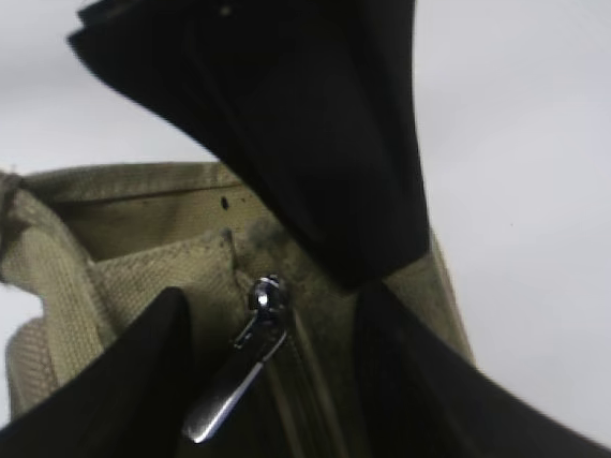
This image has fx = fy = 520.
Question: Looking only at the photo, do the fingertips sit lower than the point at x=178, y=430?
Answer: No.

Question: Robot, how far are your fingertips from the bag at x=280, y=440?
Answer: 2.8 cm.

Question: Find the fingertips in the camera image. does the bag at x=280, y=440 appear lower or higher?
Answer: Lower.

